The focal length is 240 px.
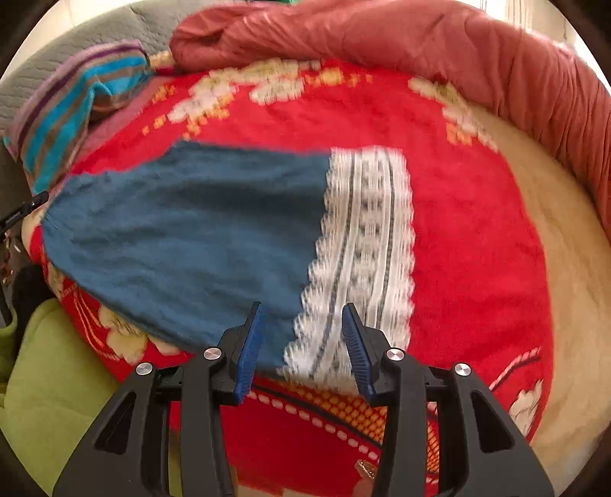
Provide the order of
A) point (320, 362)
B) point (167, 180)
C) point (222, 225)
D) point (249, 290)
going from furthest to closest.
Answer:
point (167, 180) > point (222, 225) > point (249, 290) > point (320, 362)

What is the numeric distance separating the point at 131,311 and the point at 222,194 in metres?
0.130

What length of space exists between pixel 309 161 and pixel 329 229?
6.7cm

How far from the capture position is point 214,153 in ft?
0.833

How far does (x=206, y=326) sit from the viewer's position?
143 millimetres

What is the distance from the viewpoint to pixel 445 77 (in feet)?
1.145

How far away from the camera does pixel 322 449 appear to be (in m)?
0.102

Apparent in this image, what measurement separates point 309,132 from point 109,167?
403mm

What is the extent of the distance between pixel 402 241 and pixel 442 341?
74 mm

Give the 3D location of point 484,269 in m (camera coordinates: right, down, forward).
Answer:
(0.144, 0.014, 0.145)

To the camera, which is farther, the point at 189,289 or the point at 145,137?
the point at 145,137

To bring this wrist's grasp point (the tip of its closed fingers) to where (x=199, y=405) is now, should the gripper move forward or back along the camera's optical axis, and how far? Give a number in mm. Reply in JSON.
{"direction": "back", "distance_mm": 78}

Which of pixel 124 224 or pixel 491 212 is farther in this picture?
pixel 124 224

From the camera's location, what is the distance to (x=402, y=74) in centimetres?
38.3

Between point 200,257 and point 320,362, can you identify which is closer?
point 320,362

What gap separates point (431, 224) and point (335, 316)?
0.367 ft

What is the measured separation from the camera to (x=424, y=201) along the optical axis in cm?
18.9

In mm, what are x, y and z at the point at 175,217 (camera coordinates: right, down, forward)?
(-124, -33, 204)

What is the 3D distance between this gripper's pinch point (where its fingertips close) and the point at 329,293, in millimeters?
26

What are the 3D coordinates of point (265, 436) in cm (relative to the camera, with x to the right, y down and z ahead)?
(-2.3, 11.3, 11.0)

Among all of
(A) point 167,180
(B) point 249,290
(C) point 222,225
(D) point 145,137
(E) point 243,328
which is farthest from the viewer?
(D) point 145,137

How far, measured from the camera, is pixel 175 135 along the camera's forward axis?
1.083 ft

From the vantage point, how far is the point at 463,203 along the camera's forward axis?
182 millimetres

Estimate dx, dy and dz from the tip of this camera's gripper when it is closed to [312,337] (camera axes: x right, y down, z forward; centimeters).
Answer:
(0.5, 1.5, 0.4)

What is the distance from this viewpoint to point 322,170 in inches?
7.29

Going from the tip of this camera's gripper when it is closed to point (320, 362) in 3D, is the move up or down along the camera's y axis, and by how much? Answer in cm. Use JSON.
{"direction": "down", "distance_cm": 2.6}

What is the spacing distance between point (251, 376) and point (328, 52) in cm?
64.7
